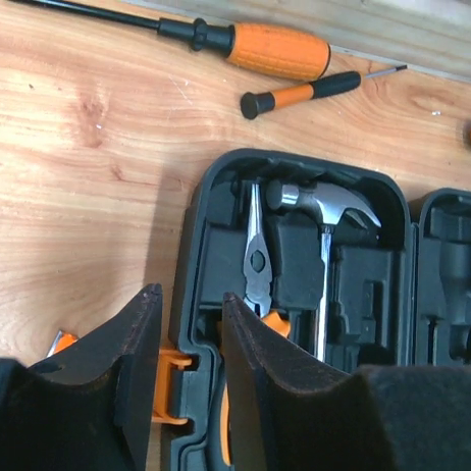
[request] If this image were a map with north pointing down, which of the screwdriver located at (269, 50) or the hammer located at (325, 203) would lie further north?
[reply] The hammer.
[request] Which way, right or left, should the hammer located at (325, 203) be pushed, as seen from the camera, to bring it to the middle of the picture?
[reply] Left.
